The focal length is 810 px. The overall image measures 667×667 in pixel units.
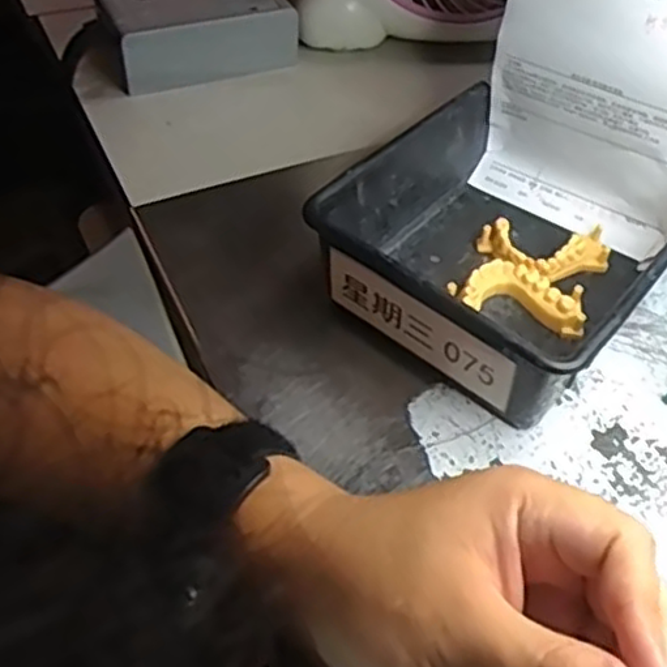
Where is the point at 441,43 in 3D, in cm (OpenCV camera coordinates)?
(8.7, -23.4, 62.7)

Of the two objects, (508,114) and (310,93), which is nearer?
(508,114)

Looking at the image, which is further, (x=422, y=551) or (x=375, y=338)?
(x=375, y=338)

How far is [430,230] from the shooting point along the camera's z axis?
49.5 centimetres

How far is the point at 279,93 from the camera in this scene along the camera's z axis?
2.059 feet

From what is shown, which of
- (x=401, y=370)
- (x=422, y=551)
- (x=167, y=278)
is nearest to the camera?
(x=422, y=551)

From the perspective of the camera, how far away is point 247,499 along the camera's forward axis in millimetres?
300

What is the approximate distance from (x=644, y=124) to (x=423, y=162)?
13.0cm

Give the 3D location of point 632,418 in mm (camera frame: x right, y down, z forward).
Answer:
(153, 44, 409)

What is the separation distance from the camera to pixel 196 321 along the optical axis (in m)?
0.455

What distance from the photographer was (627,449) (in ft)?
1.305

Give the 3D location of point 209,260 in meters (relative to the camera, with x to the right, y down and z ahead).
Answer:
(-0.070, -0.043, 0.474)

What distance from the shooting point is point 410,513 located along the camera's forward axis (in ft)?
0.902

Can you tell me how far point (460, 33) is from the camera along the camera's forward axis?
0.622 m

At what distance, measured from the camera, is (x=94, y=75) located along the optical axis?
571mm

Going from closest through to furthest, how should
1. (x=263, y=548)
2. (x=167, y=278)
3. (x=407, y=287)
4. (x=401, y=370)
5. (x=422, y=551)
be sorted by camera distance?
1. (x=422, y=551)
2. (x=263, y=548)
3. (x=407, y=287)
4. (x=401, y=370)
5. (x=167, y=278)

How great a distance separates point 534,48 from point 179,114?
278 mm

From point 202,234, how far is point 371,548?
26.4 cm

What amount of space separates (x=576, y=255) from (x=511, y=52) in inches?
5.06

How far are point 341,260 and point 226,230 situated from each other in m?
0.105

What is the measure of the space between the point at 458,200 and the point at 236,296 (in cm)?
15.8

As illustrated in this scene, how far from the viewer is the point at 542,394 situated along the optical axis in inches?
14.88

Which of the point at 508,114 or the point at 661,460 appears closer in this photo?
the point at 661,460
